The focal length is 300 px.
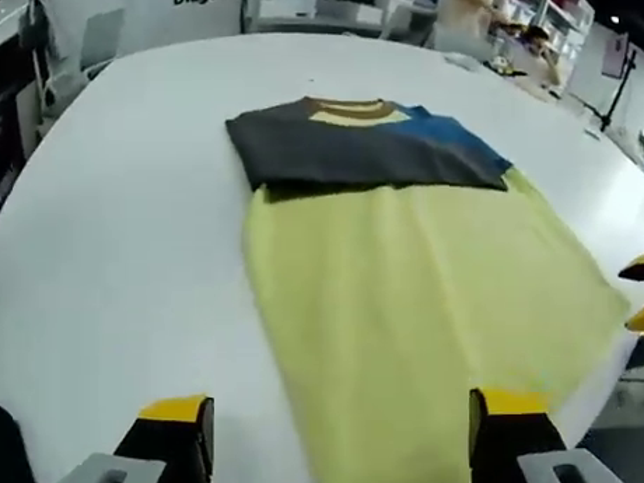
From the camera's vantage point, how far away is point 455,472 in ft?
0.38

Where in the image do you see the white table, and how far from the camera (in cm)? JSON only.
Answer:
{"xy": [90, 235], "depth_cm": 19.5}

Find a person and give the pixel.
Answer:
(468, 11)

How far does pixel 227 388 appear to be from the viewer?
0.461 feet

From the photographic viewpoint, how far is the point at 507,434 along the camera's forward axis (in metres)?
0.06

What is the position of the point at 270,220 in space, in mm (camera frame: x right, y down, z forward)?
(-38, -16, 221)

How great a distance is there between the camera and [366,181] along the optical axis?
0.855 feet

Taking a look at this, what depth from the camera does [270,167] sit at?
0.26 metres

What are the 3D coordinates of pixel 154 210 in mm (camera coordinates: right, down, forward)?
(-140, -28, 221)

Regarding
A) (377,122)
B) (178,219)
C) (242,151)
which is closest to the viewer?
(178,219)

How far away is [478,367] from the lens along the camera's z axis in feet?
0.52

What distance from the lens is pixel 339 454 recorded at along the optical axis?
0.12 meters

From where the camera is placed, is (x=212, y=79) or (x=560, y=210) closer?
(x=560, y=210)

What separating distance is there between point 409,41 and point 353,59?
176.7cm

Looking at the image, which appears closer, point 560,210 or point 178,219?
point 178,219

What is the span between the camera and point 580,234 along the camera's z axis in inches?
11.05

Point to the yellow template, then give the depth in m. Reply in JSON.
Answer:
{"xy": [426, 290], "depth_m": 0.196}

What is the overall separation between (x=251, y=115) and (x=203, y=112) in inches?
2.89

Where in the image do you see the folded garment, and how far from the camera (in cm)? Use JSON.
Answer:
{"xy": [363, 149], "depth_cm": 30.0}

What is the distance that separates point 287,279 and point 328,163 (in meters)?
0.13

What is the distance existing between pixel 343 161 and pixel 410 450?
24.2cm
